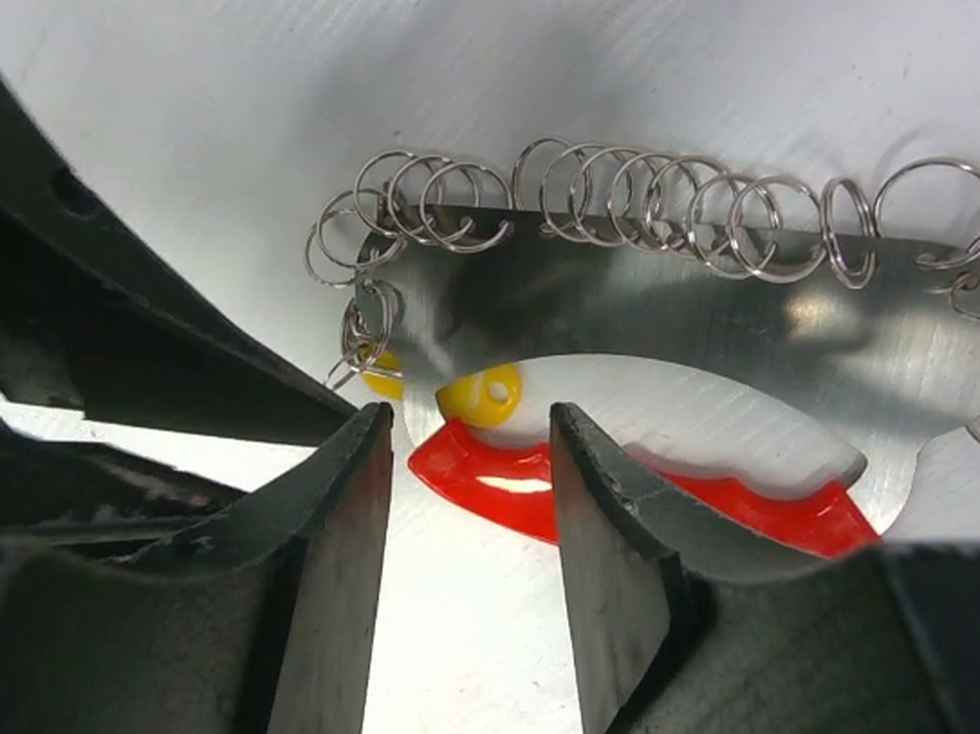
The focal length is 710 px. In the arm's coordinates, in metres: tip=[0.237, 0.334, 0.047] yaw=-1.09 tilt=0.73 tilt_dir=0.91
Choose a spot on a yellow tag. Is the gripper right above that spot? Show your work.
Yellow tag: pixel (486, 397)
Spot straight below the gripper: (520, 370)
Offset right in the image ~ -0.009 m
Offset up in the image ~ -0.009 m
Image right, in the arm's axes = (cos(yaw), sin(yaw)) = (cos(-1.09), sin(-1.09)) = (0.462, -0.887)
Image up, in the arm's axes = (-sin(yaw), cos(yaw)) = (0.887, 0.462)
Move = offset right * image right + offset up * image up = -0.009 * (0.462, -0.887) + (-0.009) * (0.887, 0.462) = (-0.012, 0.004) m
New position = tip + move = (0.237, 0.334) + (-0.012, 0.004) = (0.225, 0.338) m
Length of the move = sqrt((-0.012)**2 + 0.004**2) = 0.013 m
Lined up (within 0.02 m)? 0.013 < 0.02, so yes
